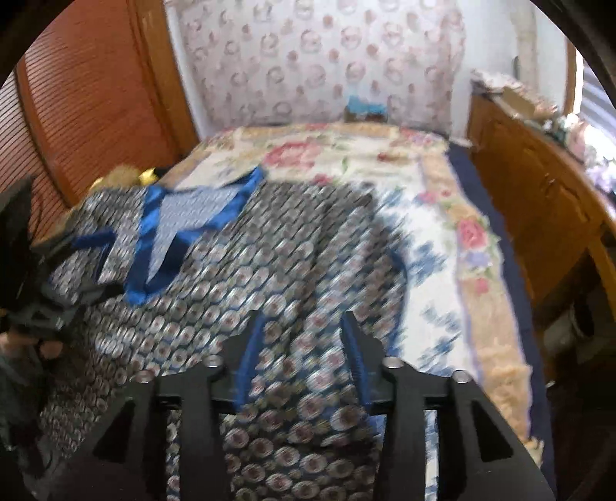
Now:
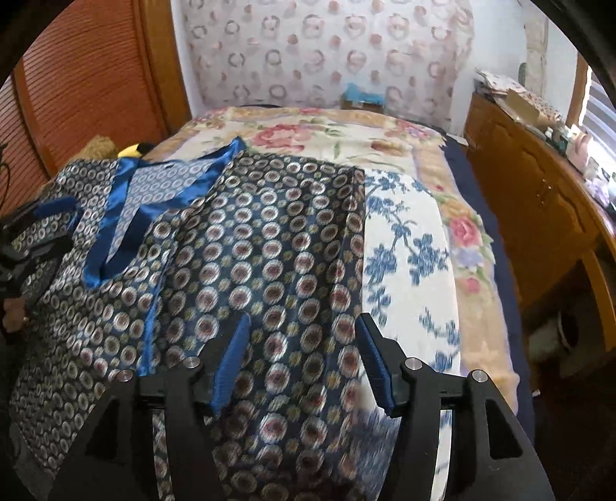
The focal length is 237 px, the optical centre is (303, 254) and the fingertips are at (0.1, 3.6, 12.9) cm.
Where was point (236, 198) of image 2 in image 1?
[263, 221]
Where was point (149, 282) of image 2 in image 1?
[193, 296]
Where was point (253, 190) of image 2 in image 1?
[277, 214]
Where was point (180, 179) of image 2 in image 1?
[209, 205]
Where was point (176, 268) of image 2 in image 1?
[215, 283]
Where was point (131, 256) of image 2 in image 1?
[174, 275]
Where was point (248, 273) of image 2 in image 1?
[276, 285]
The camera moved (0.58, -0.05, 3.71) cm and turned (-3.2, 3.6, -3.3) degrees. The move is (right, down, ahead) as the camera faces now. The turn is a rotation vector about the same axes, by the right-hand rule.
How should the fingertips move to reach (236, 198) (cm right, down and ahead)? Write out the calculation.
In image 1: (263, 221)
Lens distortion: too large to triangulate
Depth ≈ 21.4 cm
Right of the camera ≈ -6.3 cm
Down from the camera ≈ -5.3 cm
From the fingertips = (right, down, depth) − fingertips = (-6.3, -5.3, 21.4) − (0.1, 3.6, 12.9) = (-6.4, -8.9, 8.5) cm
Between the fingers? no
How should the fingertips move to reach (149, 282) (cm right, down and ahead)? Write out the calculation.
In image 1: (193, 296)
Lens distortion: too large to triangulate
Depth ≈ 16.4 cm
Right of the camera ≈ -12.6 cm
Down from the camera ≈ 2.3 cm
From the fingertips = (right, down, depth) − fingertips = (-12.6, 2.3, 16.4) − (0.1, 3.6, 12.9) = (-12.7, -1.3, 3.5) cm
Between the fingers? no
